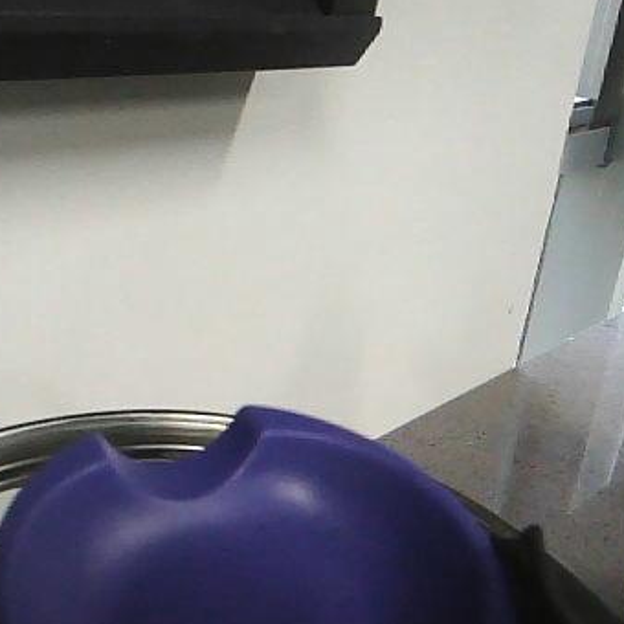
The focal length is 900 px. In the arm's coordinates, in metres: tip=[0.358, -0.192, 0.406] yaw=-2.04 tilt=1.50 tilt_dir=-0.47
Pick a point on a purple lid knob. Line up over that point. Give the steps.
Purple lid knob: at (246, 613)
Where the gripper would land: (264, 593)
Gap right in the picture ≈ -0.003 m
Gap up in the picture ≈ -0.013 m
Picture right, in the arm's axes = (cos(yaw), sin(yaw)) = (cos(-2.04), sin(-2.04)) = (-0.452, -0.892)
Picture up, in the arm's axes = (-sin(yaw), cos(yaw)) = (0.892, -0.452)
Move = gap right × picture right + gap up × picture up = -0.003 × (-0.452, -0.892) + (-0.013) × (0.892, -0.452) = (-0.010, 0.009) m
Goal = tip + move = (0.358, -0.192) + (-0.010, 0.009) = (0.348, -0.183) m
Distance to move = √((-0.010)² + 0.009²) = 0.013 m
Lined up before the move (within 0.02 m)? 0.013 < 0.02, so yes
